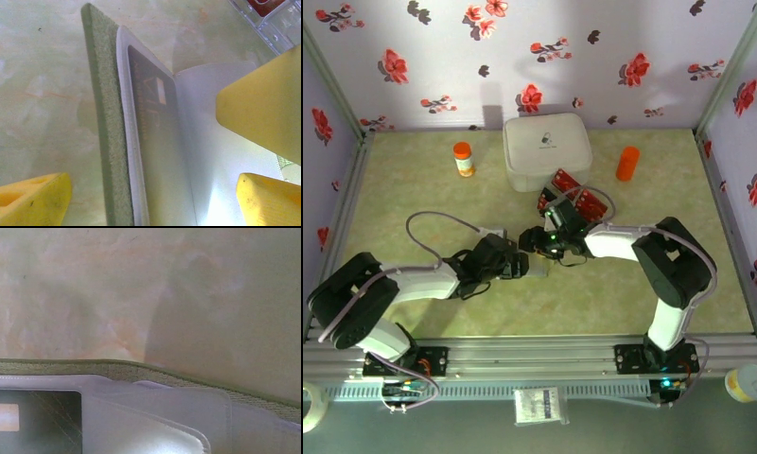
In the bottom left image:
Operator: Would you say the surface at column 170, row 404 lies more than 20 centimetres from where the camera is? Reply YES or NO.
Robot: NO.
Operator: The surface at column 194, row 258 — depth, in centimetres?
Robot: 9.8 centimetres.
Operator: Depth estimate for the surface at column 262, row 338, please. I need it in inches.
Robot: 3.5 inches.
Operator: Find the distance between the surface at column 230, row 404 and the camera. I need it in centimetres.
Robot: 9.5 centimetres.
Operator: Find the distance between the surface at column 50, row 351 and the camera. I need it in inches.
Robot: 5.8 inches.
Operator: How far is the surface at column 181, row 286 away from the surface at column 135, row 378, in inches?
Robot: 1.5 inches.
